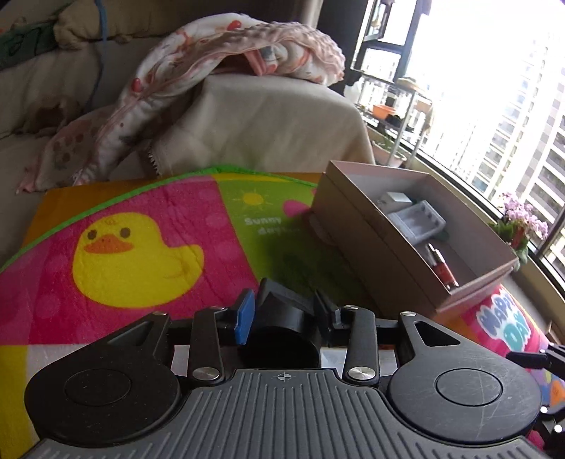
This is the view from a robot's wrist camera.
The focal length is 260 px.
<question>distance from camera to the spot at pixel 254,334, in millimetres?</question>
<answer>Depth: 109mm.</answer>
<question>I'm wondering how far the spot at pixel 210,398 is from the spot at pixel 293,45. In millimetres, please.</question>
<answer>roughly 423mm</answer>
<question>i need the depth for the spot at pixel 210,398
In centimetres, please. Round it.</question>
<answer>Approximately 5cm.</answer>
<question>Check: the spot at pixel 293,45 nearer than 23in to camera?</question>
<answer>Yes.</answer>
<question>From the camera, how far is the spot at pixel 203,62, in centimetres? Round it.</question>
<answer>The spot at pixel 203,62 sits about 29cm away.</answer>
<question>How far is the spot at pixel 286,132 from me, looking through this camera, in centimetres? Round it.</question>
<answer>Around 36cm.</answer>
